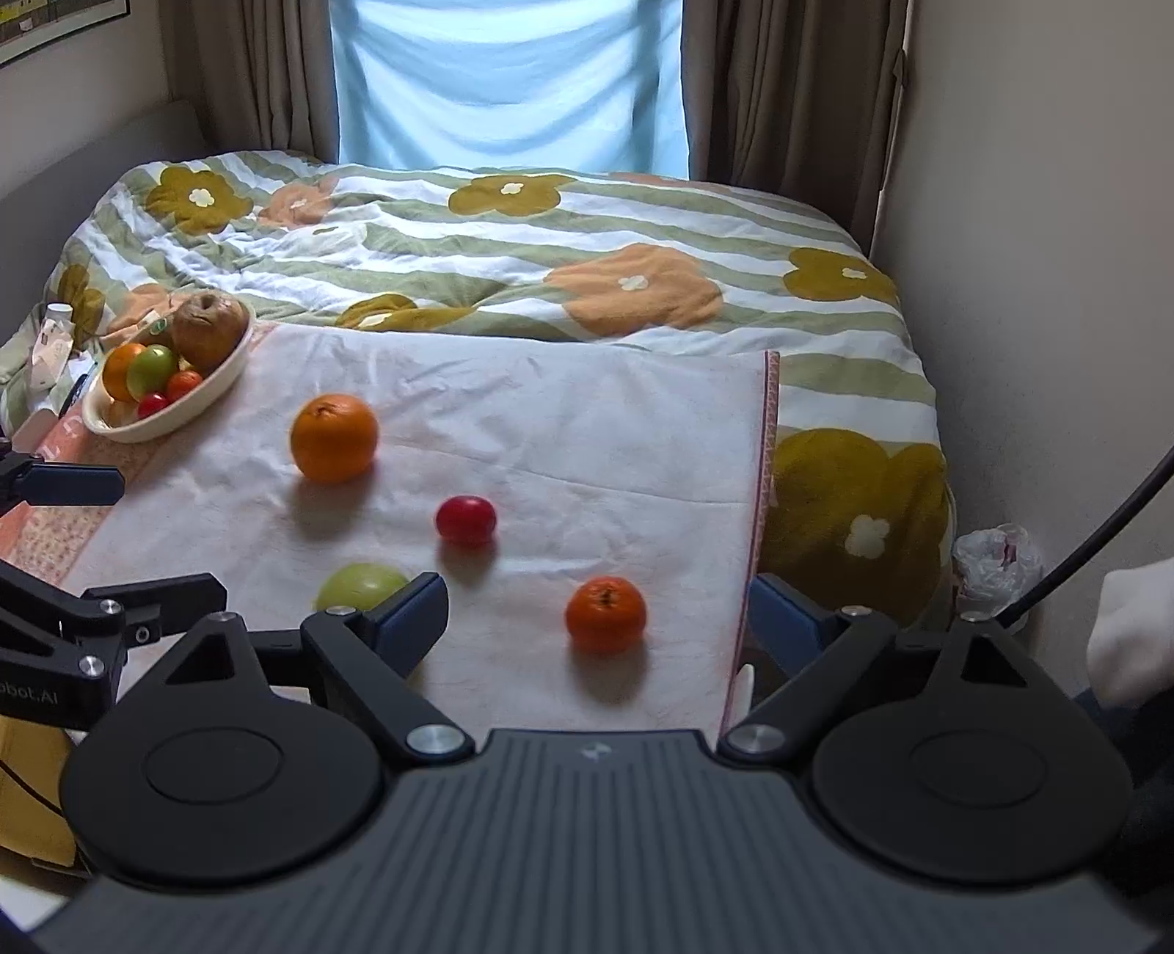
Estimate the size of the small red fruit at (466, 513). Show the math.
Physical size ≈ 2.8 cm
Opposite edges: (463, 546), (468, 495)
Size in pixels = √((468 − 463)² + (546 − 495)²) = 51 px
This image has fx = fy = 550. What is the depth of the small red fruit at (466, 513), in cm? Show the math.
Depth = focal length × physical size / size in pixels = 550 × 2.8 / 51 = 30.2 cm
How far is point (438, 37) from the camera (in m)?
1.235
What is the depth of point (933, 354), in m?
0.926
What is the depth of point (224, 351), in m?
0.398
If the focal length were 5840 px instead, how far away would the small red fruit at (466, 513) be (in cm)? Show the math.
Depth = focal length × physical size / size in pixels = 5840 × 2.8 / 51 = 320.6 cm
